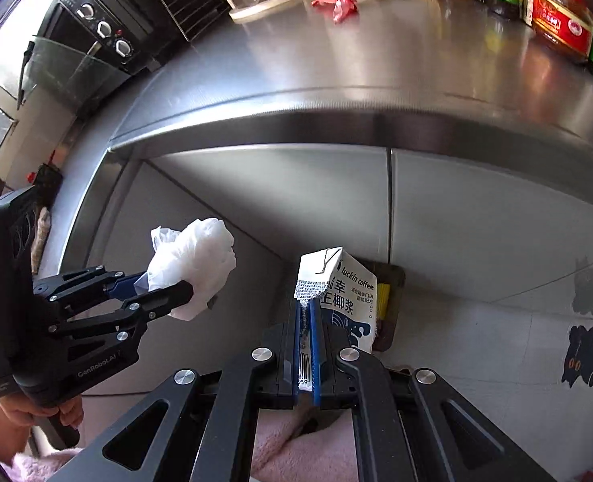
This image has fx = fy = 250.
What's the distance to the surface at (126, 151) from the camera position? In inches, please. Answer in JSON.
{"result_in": 9.9}
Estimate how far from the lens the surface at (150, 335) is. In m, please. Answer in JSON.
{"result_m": 0.401}
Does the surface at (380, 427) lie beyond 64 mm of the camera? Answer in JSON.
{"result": false}
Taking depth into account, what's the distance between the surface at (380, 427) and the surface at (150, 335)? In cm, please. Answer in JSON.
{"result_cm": 49.4}
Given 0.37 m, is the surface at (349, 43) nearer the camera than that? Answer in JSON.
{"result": true}
